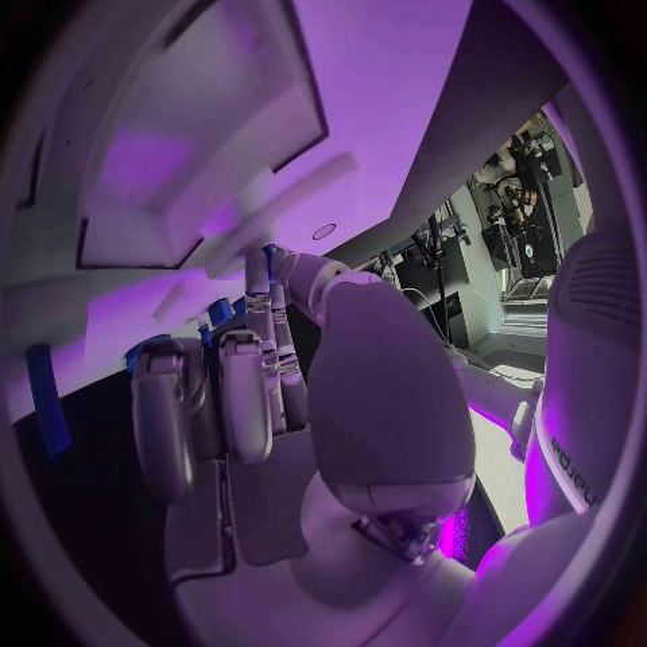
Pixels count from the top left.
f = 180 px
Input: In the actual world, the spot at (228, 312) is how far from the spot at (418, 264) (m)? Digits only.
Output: 1.497
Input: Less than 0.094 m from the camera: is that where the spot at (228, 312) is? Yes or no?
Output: no
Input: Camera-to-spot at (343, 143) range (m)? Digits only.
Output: 0.067
